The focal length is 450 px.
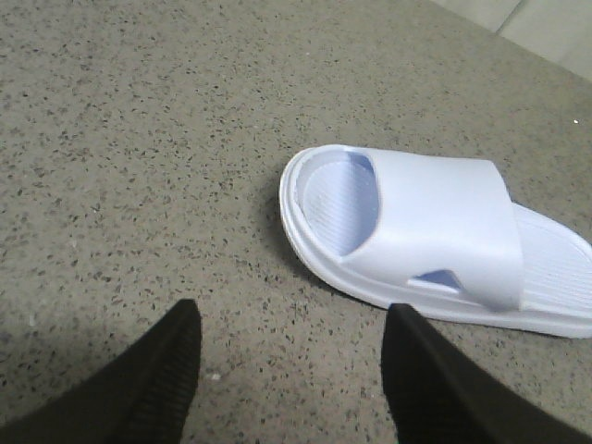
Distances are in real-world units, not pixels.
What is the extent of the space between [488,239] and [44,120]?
0.233 m

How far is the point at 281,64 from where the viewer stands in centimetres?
33.4

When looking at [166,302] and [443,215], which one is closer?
[166,302]

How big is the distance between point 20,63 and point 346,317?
0.218 metres

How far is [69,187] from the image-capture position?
0.217 metres

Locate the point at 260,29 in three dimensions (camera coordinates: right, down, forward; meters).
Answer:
(-0.027, -0.132, 0.346)

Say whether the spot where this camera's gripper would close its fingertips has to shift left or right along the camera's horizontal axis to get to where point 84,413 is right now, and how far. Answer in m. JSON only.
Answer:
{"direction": "left", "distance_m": 0.030}

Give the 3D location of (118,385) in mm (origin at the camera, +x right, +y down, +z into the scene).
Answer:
(-28, 29, 74)

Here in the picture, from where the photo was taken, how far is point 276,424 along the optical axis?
19.8 cm

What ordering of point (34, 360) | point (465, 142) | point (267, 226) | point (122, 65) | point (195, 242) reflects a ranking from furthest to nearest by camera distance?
point (465, 142) > point (122, 65) > point (267, 226) > point (195, 242) > point (34, 360)

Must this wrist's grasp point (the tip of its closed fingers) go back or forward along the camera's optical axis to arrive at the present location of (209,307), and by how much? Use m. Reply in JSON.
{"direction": "forward", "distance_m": 0.097}

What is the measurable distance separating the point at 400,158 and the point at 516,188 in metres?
0.161

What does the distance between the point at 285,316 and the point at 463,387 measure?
155 mm

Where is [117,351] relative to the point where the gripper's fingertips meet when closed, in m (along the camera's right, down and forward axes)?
(-0.072, 0.027, 0.071)

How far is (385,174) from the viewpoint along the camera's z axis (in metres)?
0.248

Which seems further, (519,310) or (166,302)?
(519,310)

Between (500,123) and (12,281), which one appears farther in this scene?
(500,123)

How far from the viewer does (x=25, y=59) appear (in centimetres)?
24.6

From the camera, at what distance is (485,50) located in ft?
1.606

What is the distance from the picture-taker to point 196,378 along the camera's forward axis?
10.8 centimetres

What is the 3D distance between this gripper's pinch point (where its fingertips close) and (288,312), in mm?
114

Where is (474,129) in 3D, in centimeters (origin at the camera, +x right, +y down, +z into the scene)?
(15.3, -6.3, 39.4)

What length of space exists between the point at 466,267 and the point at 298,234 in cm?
8.6

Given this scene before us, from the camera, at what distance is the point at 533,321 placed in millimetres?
268

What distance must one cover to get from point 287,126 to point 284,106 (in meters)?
0.017

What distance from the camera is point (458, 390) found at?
76 millimetres

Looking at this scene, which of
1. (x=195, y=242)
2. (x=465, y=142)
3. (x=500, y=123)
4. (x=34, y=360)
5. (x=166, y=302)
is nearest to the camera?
(x=34, y=360)
